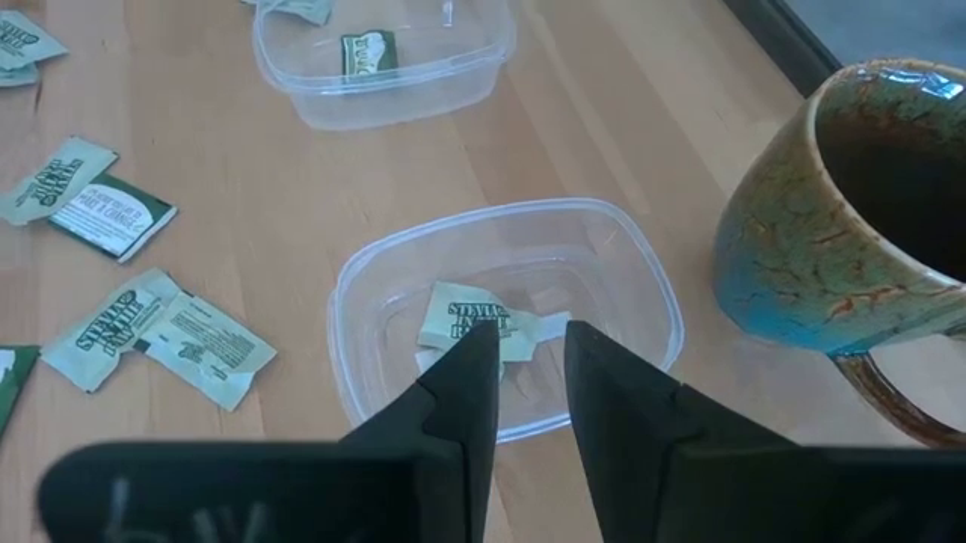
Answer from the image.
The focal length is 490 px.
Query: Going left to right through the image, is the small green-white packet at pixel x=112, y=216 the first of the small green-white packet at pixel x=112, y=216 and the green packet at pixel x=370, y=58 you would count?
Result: yes
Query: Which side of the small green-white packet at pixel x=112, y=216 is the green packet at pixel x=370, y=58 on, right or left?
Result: right
